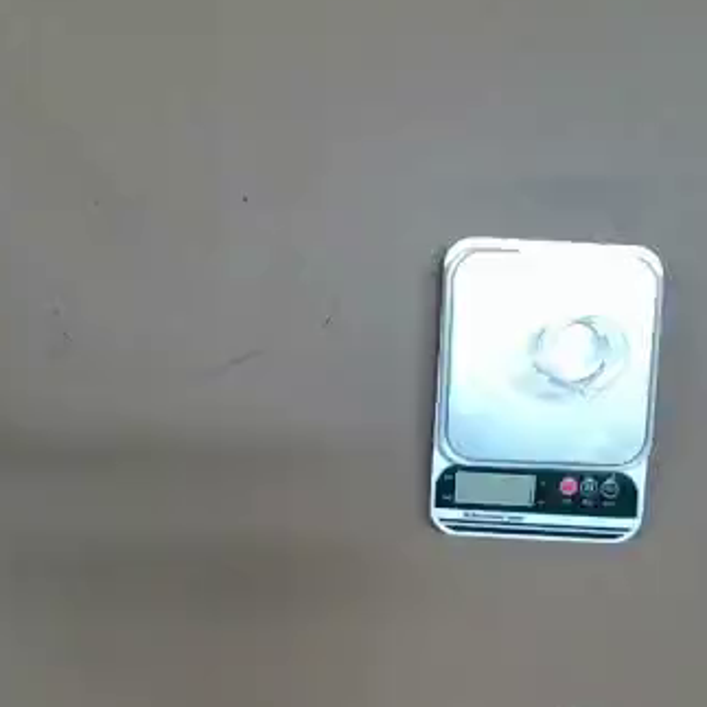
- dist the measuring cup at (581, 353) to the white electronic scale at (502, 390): 5.8cm
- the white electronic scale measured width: 14.6cm
